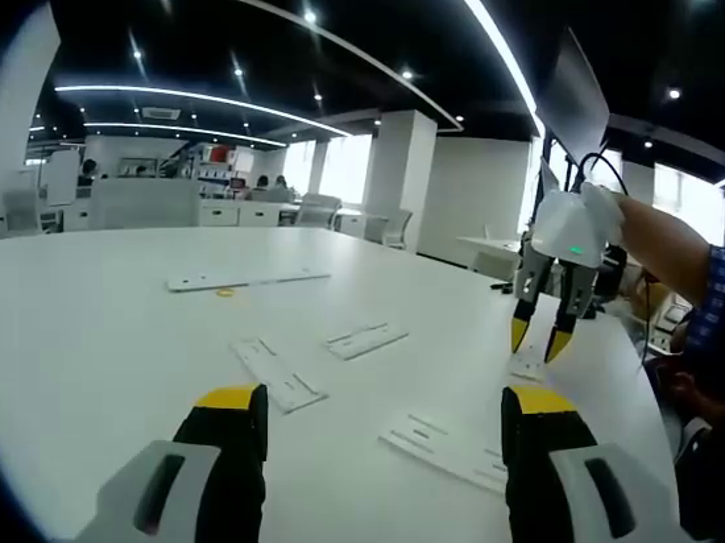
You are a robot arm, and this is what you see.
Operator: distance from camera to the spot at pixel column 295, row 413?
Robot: 18.1 cm.
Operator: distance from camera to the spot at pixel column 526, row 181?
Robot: 365.0 cm.
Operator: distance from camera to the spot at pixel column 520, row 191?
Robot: 373.1 cm.
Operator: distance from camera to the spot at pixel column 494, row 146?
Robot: 394.8 cm.
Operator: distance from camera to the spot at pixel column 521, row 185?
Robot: 371.3 cm.
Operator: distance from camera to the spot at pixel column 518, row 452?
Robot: 6.8 cm.
